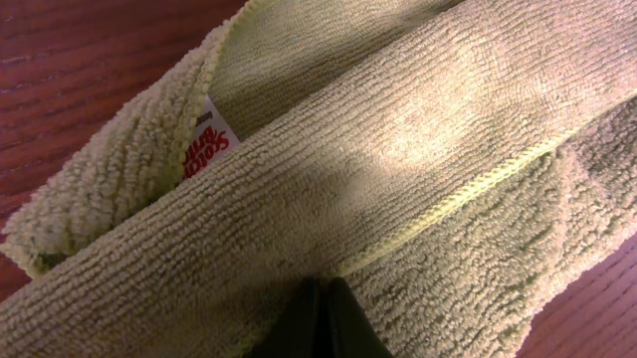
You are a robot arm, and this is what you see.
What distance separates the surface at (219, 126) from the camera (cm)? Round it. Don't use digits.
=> Ten centimetres.
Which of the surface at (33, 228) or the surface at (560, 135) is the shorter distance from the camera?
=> The surface at (33, 228).
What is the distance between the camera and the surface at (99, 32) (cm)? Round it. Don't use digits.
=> Ten centimetres.
